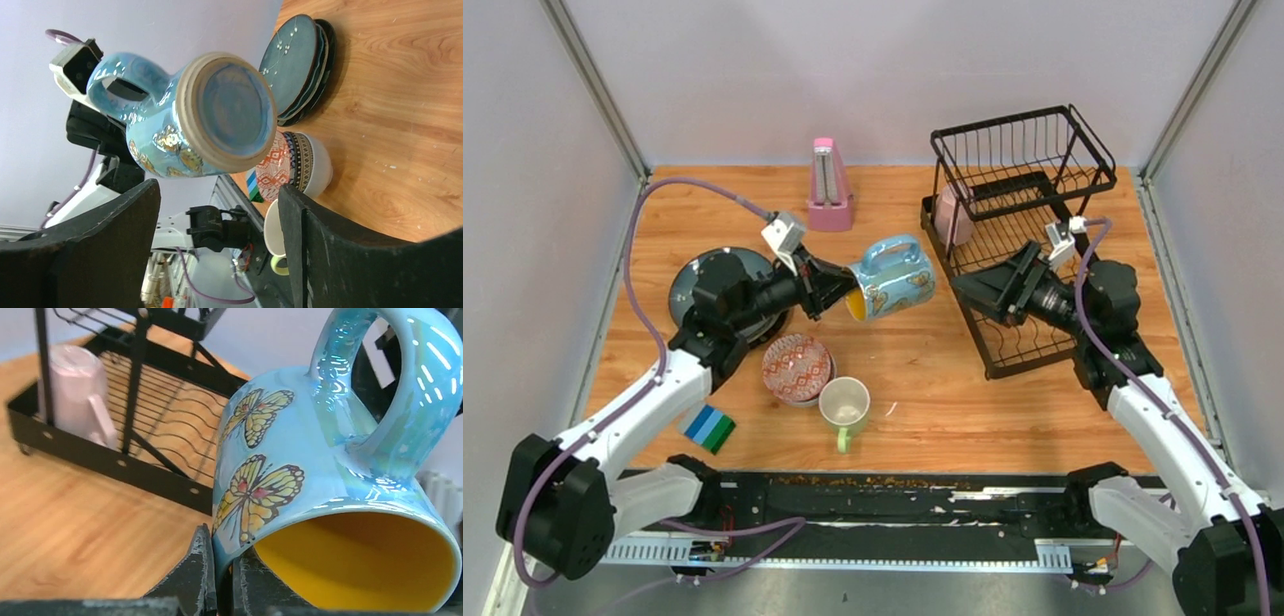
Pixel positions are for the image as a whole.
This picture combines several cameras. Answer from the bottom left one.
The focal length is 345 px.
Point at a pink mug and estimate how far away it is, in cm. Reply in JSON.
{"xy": [75, 391], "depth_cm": 38.6}
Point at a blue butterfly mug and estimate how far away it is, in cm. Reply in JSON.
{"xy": [331, 453], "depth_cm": 10.8}
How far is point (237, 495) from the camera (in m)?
0.115
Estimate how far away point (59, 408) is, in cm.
39.6
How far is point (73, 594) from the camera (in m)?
0.362
